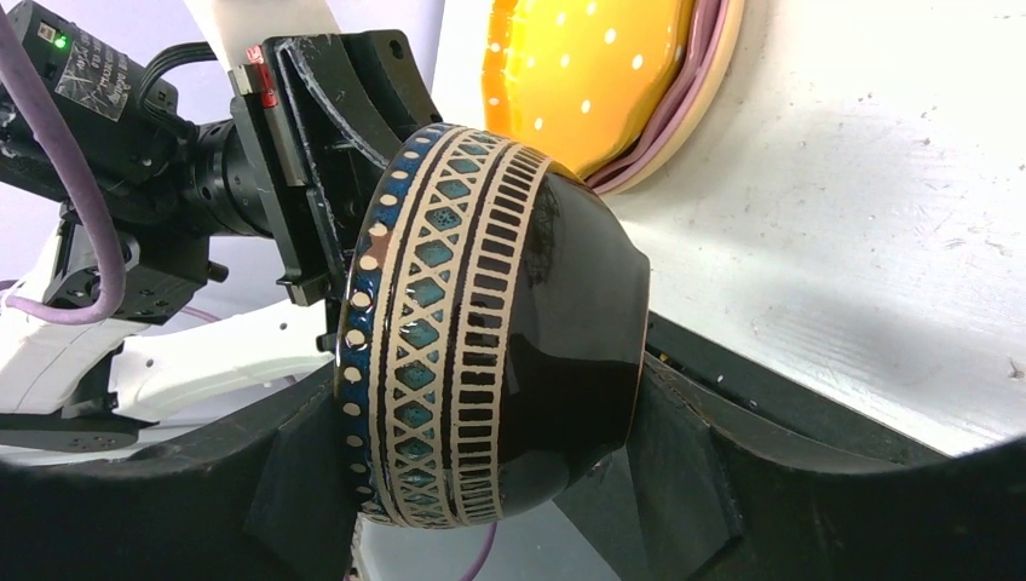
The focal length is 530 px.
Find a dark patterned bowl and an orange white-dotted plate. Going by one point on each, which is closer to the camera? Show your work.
Dark patterned bowl: at (496, 309), depth ~ 10.1 cm
Orange white-dotted plate: at (582, 55), depth ~ 32.1 cm
Compare the depths: 10.1 < 32.1
Closer to the camera: dark patterned bowl
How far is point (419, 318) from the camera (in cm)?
9.9
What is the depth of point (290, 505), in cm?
8.1
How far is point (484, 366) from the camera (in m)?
0.101
